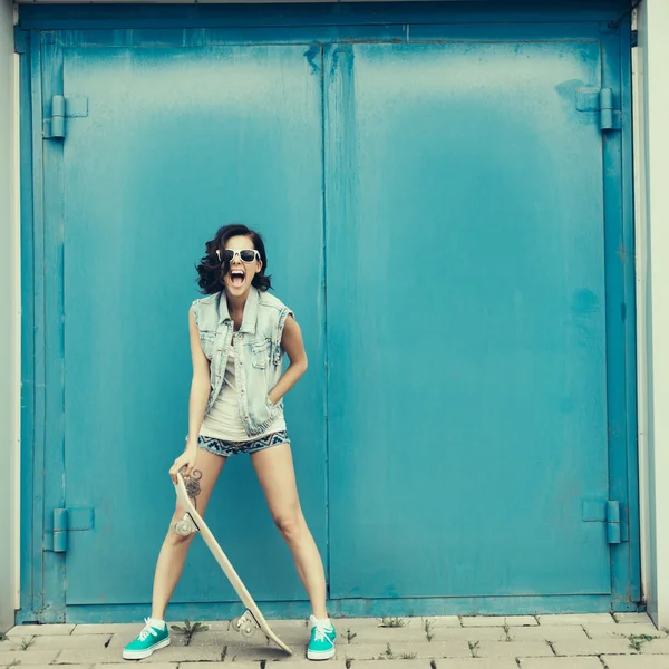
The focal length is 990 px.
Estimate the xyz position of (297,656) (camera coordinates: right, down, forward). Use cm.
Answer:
(-16, 142, 437)

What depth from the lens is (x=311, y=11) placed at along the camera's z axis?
4918mm

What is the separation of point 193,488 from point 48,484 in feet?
3.18

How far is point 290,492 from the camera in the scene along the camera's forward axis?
4.43 meters

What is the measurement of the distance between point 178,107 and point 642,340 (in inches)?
100

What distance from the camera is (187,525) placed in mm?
4230

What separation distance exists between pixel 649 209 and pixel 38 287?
118 inches

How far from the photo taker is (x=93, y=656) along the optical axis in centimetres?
442

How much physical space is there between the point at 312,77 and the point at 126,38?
944 mm

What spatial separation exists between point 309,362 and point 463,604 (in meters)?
1.42

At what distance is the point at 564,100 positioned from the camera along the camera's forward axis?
491 centimetres

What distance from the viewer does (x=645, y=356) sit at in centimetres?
482

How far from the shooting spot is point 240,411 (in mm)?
4316

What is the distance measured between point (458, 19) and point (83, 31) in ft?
6.12

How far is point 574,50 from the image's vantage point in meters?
4.92

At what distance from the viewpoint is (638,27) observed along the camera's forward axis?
4.85 metres

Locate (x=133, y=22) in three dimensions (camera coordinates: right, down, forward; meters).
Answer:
(-1.00, -1.54, 4.91)

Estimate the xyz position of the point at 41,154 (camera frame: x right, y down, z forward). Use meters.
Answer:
(-1.45, -0.89, 4.91)
